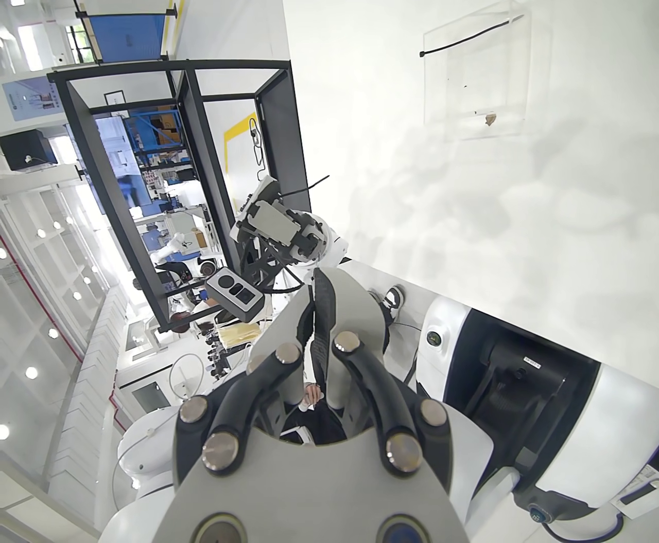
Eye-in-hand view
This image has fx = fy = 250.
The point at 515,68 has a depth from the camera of 9 in.
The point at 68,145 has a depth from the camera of 135 in.
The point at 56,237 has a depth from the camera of 152 in.
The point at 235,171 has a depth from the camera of 110 in.
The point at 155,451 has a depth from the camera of 14 in.
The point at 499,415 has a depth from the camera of 26 in.
